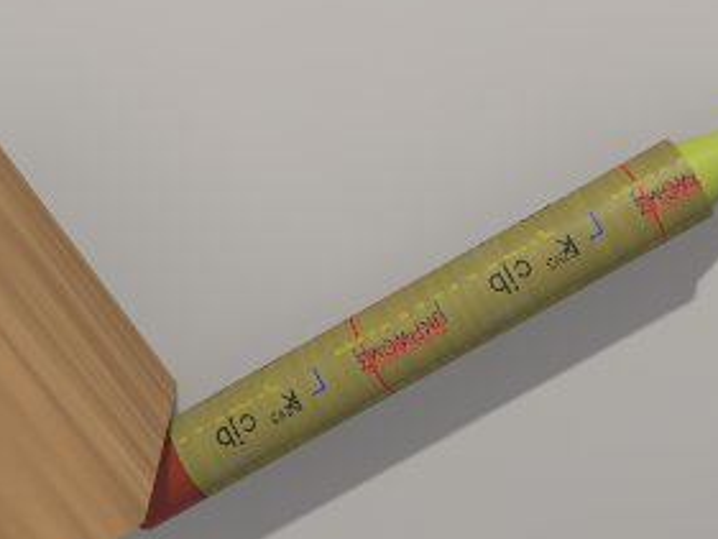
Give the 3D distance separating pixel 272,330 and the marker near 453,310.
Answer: 0.038 m
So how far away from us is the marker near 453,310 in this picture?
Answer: 0.241 m
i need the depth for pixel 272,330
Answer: 0.258 m
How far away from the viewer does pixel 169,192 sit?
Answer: 0.249 m
